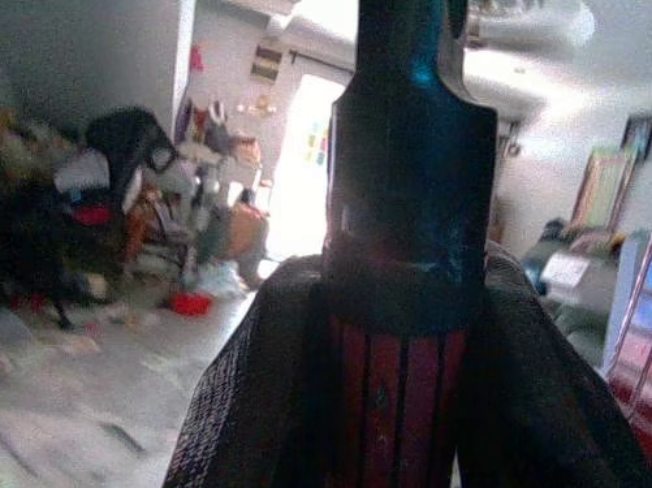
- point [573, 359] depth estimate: 0.068 meters
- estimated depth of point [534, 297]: 0.078 meters
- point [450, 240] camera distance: 0.064 meters
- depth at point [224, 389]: 0.067 meters
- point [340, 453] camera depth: 0.073 meters
